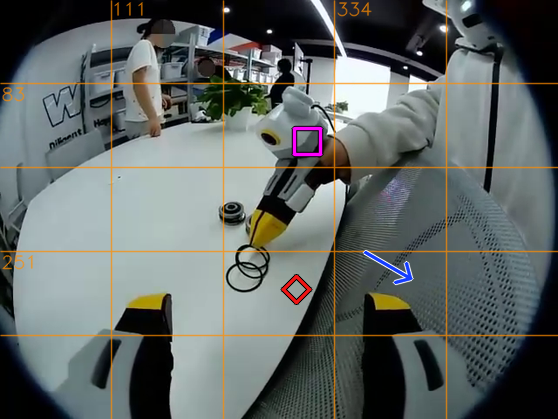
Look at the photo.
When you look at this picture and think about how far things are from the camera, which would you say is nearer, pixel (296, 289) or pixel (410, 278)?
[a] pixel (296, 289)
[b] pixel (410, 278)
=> [b]
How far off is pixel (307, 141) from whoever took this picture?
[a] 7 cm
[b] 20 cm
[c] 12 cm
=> [b]
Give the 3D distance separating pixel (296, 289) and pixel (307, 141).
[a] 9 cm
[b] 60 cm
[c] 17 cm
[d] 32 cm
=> [c]
